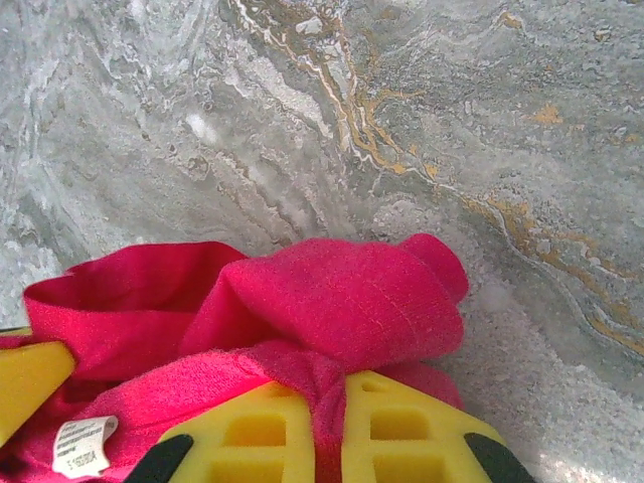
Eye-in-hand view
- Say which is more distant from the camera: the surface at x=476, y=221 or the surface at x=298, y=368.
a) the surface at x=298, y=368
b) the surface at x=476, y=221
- b
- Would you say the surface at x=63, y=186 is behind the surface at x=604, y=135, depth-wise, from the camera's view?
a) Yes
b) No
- a
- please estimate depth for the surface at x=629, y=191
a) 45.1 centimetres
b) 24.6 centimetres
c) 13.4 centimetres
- c
